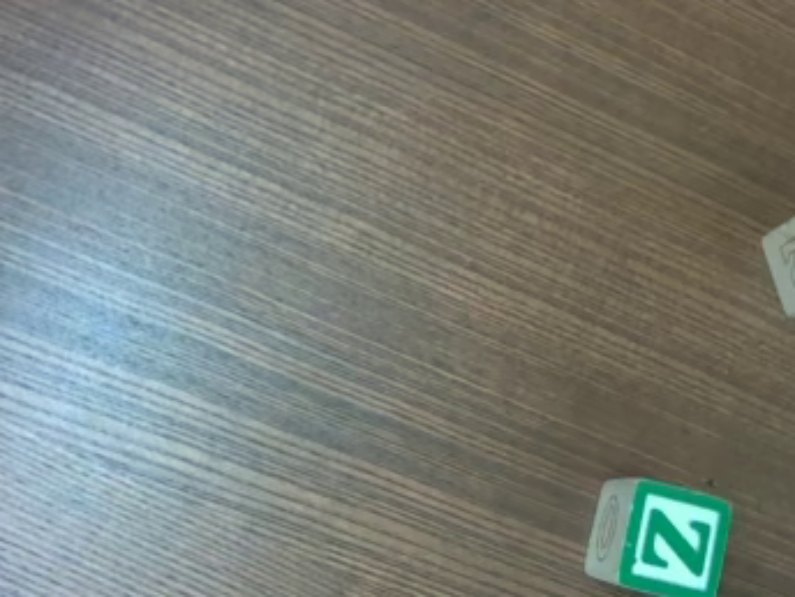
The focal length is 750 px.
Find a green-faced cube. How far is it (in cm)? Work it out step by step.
Pixel: (657, 540)
Endpoints: (595, 523), (723, 555)
Apparent span = sqrt((723 - 595)**2 + (555 - 523)**2) = 132 px
Physical span ~ 3.8 cm
Distance from the camera = focal length * physical span / apparent span = 750 * 3.8 / 132 = 21.6 cm
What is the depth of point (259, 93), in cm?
24.2
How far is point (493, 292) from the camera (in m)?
0.245
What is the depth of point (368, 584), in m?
0.222
